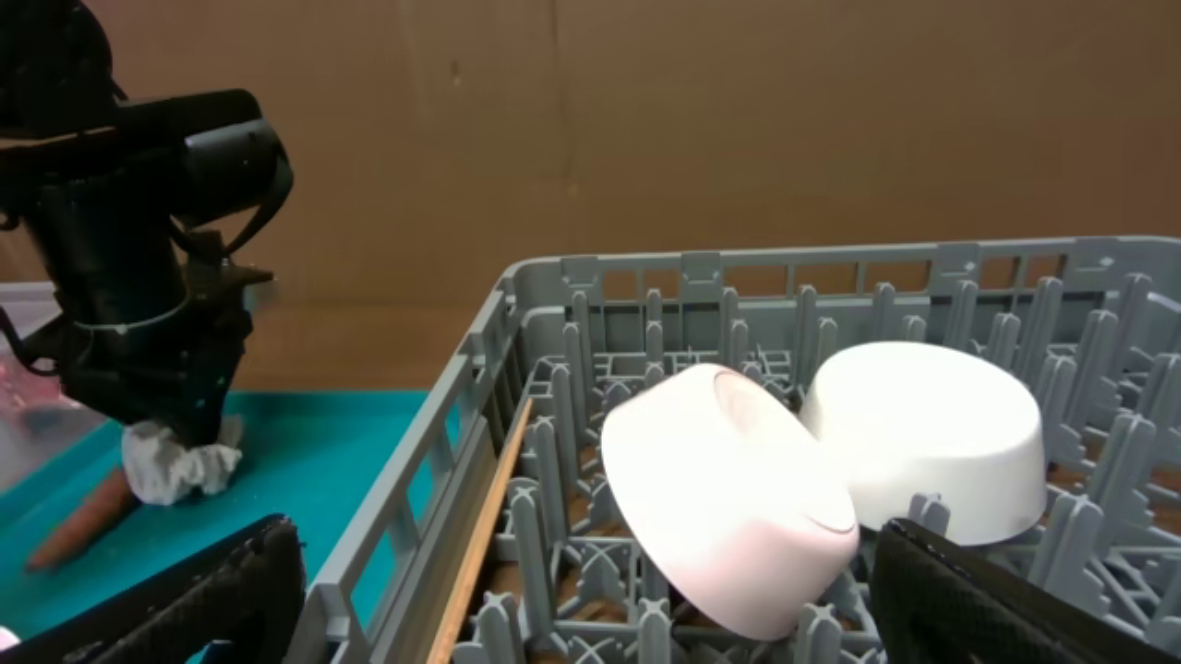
Need to know the nearer one: the white bowl at (925, 434) or the pink bowl at (727, 489). Answer in a sentence.
Answer: Measured from the camera, the closer of the white bowl at (925, 434) and the pink bowl at (727, 489) is the pink bowl.
Grasp planning: width of the pink bowl at (727, 489)? Answer in a sentence.
Answer: The breadth of the pink bowl at (727, 489) is about 10.1 cm.
how far away is the wooden chopstick from the camera in this shot
Answer in a sentence.
Answer: The z-distance from the camera to the wooden chopstick is 32.4 cm.
